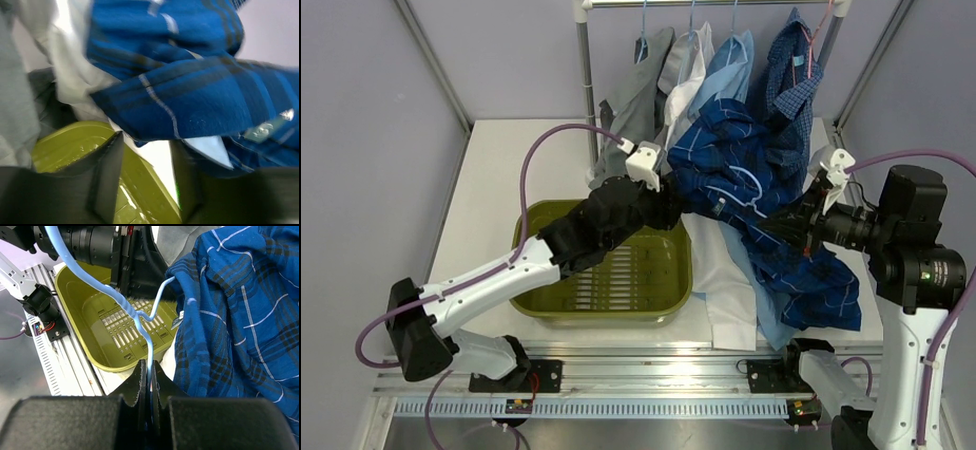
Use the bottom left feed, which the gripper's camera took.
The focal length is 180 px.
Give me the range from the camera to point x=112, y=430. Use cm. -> 3.1 centimeters
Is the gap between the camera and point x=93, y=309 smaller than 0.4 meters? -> No
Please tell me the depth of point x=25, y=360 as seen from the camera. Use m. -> 0.585 meters
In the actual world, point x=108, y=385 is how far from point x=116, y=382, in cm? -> 2.4 centimeters
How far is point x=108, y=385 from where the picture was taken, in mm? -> 532 millimeters
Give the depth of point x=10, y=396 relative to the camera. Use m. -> 0.536 meters
